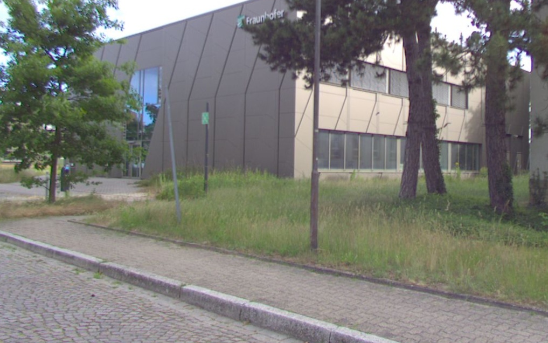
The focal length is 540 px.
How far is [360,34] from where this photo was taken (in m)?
11.0

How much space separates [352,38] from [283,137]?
15.8 m

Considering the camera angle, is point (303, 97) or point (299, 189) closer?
point (299, 189)

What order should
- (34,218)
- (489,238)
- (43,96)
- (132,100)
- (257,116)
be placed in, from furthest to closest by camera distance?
(257,116), (132,100), (43,96), (34,218), (489,238)

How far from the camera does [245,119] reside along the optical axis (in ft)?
96.8

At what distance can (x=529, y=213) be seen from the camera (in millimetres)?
16091

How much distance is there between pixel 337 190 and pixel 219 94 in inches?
423

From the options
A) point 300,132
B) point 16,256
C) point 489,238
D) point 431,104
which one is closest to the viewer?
point 489,238

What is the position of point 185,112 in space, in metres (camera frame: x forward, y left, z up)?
(33.71, 5.33, 3.50)

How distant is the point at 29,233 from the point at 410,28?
853 cm

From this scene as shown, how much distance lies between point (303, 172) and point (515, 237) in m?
18.3

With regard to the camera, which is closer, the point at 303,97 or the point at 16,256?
the point at 16,256

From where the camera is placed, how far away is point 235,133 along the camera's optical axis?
30019 mm

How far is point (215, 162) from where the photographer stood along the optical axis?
3123 cm

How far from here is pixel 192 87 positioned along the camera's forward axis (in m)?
33.3

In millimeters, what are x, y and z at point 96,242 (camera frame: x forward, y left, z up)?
(10292, 3198, -1244)

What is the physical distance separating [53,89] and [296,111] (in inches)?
515

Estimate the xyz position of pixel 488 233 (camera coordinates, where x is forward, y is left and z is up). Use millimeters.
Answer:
(7726, -3188, -905)

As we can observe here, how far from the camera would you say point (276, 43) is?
13.1 m

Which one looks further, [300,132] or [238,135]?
[238,135]

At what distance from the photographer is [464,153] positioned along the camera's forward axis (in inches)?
2134

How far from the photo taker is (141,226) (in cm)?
1125

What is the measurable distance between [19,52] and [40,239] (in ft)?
20.4
